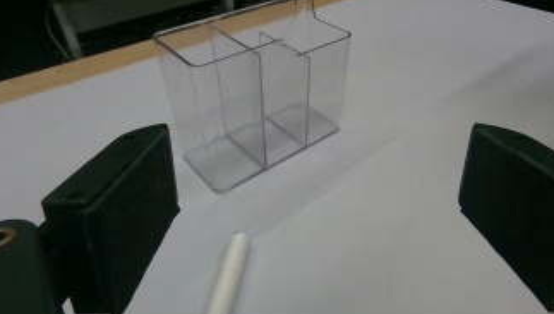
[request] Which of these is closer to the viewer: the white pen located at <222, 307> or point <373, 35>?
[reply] the white pen located at <222, 307>
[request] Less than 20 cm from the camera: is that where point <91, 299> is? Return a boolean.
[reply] true
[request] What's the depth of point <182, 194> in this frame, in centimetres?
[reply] 27.3 cm
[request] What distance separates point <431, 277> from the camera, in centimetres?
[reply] 21.2 cm
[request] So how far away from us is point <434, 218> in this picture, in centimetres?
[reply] 24.6 cm
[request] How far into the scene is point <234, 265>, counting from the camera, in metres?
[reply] 0.213 m
